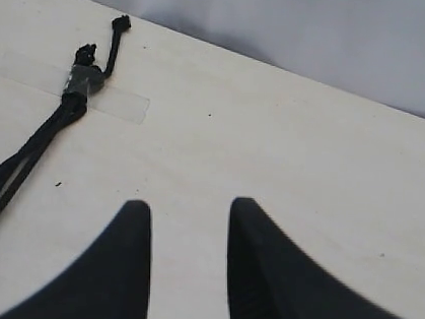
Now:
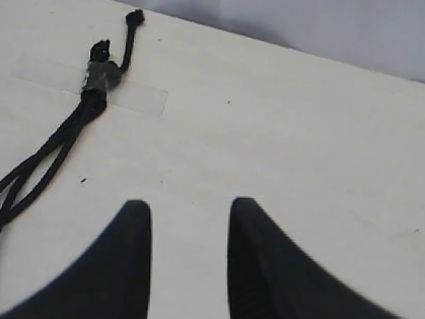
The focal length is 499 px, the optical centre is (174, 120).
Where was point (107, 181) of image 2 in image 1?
[81, 186]
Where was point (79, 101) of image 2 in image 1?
[59, 103]
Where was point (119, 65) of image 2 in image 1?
[102, 70]
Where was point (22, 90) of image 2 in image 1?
[3, 89]
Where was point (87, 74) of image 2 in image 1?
[70, 77]
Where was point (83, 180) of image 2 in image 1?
[58, 184]
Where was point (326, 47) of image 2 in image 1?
[309, 67]
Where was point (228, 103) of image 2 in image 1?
[210, 116]
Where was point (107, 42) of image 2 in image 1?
[93, 46]
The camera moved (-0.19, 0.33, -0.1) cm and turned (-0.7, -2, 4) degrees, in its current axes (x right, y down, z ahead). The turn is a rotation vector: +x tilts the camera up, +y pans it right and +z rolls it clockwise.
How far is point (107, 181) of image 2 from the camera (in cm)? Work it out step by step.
Same point in image 1: (81, 186)
Lens distortion: small
Without the rotation = (81, 186) rotated by (0.7, 2, -4) degrees = (104, 185)
Disparity in y = 185 - 181 = 4 px, too small to triangulate
Depth by eye ≈ 39.6 cm
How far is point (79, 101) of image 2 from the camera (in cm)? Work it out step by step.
Same point in image 1: (59, 103)
Lens distortion: small
Without the rotation = (59, 103) rotated by (0.7, 2, -4) degrees = (76, 104)
Disparity in x = 76 - 79 = -3 px, too small to triangulate
Depth by eye ≈ 44.3 cm
